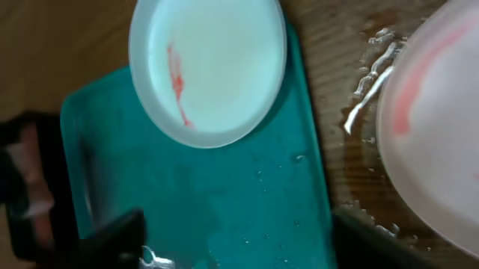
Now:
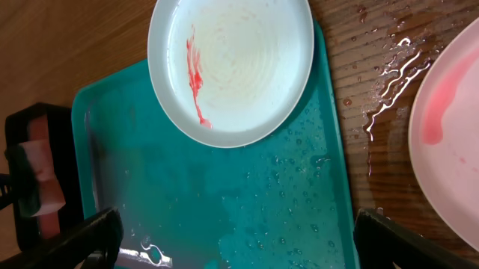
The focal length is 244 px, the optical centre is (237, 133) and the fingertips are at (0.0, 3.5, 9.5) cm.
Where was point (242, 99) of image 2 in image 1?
[222, 100]
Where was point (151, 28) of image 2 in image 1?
[131, 35]
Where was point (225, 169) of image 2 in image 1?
[210, 169]
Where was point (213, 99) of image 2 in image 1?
[196, 100]
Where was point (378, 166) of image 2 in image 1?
[353, 160]
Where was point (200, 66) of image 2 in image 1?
[182, 70]
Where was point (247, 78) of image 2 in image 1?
[227, 80]
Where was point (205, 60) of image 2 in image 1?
[186, 64]
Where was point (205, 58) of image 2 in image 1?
[186, 62]
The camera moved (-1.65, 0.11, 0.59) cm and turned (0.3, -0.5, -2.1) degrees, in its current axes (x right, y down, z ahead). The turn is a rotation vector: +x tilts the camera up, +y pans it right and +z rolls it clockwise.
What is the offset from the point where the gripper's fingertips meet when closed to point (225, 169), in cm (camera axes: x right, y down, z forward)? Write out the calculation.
Same point in image 1: (210, 169)
Lens distortion: small
Without the rotation = (210, 169) rotated by (-0.3, 0.5, 2.1) degrees = (211, 169)
Shift in x = 211 - 225 = -14 px
Pixels from centre = 211 - 237 = -26 px
Depth = (focal length * move right - pixels from centre * move ahead) / shift = (244 * (-1.65) - (-26) * 0.59) / (-14) = (-402.6 - (-15.34)) / (-14) = -387.26 / (-14) = 27.7 cm
Right of the camera = (x - centre x) * depth / focal length = (225 - 237) * 27.7 / 244 = -1.4 cm
Down from the camera = (y - centre y) * depth / focal length = (169 - 133) * 27.7 / 244 = 4.1 cm
From the fingertips = (right, down, depth) - fingertips = (-1.4, 4.1, 27.7) - (0.0, 3.5, 9.5) = (-1.4, 0.6, 18.2) cm
If I closed now, would that point be between the fingertips? no
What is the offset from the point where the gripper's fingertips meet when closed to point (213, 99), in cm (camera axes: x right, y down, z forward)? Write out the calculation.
Same point in image 1: (196, 100)
Lens distortion: small
Without the rotation = (196, 100) rotated by (-0.3, 0.5, 2.1) degrees = (199, 100)
Shift in x = 199 - 213 = -14 px
Pixels from centre = 199 - 237 = -38 px
Depth = (focal length * move right - pixels from centre * move ahead) / shift = (244 * (-1.65) - (-38) * 0.59) / (-14) = (-402.6 - (-22.42)) / (-14) = -380.18 / (-14) = 27.2 cm
Right of the camera = (x - centre x) * depth / focal length = (213 - 237) * 27.2 / 244 = -2.7 cm
Down from the camera = (y - centre y) * depth / focal length = (99 - 133) * 27.2 / 244 = -3.8 cm
From the fingertips = (right, down, depth) - fingertips = (-2.7, -3.8, 27.2) - (0.0, 3.5, 9.5) = (-2.7, -7.3, 17.7) cm
If I closed now, would that point be between the fingertips? no
